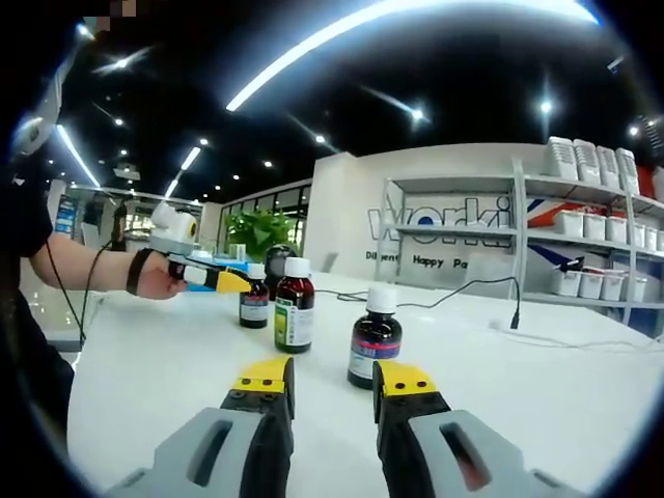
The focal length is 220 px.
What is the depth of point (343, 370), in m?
0.22
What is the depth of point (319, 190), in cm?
370.2
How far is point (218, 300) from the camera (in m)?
0.43
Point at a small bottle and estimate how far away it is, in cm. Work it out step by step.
Pixel: (294, 303)
Opposite edges: (275, 305), (313, 305)
Size in the image = 313 - 275 = 38 px
True size ~ 4.6 cm
Depth = focal length * true size / size in the image = 220 * 4.6 / 38 = 26.6 cm
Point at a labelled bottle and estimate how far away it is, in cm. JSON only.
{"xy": [254, 301], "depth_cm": 31.0}
